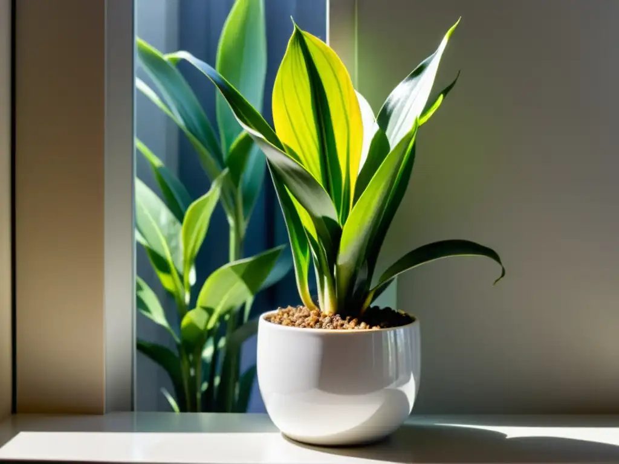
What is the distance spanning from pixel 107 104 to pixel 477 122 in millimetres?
464

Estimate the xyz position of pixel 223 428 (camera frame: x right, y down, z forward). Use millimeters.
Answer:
(-98, 223, 669)

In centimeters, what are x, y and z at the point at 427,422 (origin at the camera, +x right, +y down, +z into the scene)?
(14, 23, 70)

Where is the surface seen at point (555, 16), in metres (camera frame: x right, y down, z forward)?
(0.31, -0.27, 0.73)

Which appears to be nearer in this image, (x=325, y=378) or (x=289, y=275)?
(x=325, y=378)

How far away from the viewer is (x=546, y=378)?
740mm

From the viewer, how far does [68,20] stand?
709mm

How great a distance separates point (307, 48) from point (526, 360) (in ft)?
1.53

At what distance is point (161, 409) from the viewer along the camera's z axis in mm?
798

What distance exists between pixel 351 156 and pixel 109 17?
36 centimetres

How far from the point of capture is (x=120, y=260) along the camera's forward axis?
741mm

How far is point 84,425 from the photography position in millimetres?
670

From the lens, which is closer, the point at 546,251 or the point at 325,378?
the point at 325,378

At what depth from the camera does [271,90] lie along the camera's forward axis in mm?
783

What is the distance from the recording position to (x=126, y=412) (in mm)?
731

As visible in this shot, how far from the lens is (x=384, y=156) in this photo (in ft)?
2.02

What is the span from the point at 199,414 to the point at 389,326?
0.94ft

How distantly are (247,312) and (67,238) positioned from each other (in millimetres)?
245

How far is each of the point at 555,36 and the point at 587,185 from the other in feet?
0.62

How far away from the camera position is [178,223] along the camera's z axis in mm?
797

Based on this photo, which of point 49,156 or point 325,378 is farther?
point 49,156
